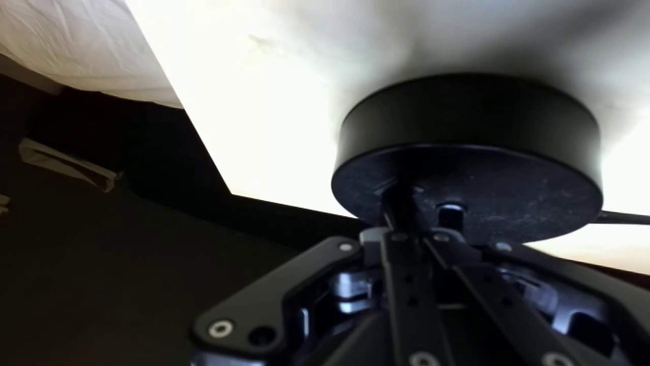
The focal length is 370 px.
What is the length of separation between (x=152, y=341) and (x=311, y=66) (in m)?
2.177

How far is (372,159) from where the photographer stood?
5.91 inches

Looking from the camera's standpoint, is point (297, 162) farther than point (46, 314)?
No

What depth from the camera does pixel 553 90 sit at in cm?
13.6

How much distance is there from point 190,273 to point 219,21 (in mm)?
2184

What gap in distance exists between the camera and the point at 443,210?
18.1 centimetres

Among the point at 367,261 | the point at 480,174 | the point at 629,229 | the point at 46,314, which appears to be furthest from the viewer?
the point at 46,314

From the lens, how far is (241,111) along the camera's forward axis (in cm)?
19.3

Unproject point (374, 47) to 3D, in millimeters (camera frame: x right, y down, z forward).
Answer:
(17, -49, 134)

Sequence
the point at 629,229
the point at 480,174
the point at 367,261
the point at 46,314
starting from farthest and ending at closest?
1. the point at 46,314
2. the point at 629,229
3. the point at 480,174
4. the point at 367,261

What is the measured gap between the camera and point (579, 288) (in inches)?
3.96

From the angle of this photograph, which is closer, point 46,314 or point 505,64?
point 505,64

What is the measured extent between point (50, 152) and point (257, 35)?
2.105m

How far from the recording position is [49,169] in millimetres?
1980

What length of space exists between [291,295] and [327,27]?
91 millimetres

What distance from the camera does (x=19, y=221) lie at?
6.133ft

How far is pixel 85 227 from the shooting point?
1.981 m

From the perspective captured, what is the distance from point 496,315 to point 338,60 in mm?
104

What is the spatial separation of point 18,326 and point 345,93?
2.281 meters

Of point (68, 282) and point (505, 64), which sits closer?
point (505, 64)

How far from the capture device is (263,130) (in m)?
0.208

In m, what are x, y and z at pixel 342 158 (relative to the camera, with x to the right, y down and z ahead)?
(0.006, -0.011, 0.166)

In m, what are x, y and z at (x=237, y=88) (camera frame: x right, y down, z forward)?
(-0.043, -0.045, 0.176)
